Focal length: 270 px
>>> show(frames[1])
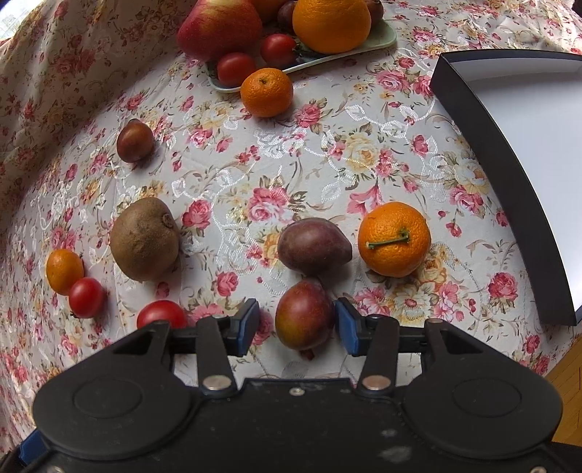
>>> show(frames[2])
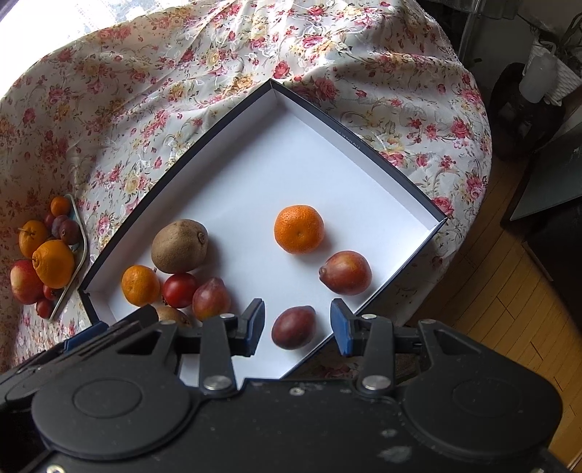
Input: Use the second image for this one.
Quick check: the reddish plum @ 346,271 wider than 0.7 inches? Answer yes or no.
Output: yes
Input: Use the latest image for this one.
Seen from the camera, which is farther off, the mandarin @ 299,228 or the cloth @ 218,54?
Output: the cloth
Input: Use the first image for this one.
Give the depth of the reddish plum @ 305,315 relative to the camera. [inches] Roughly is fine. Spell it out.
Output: five inches
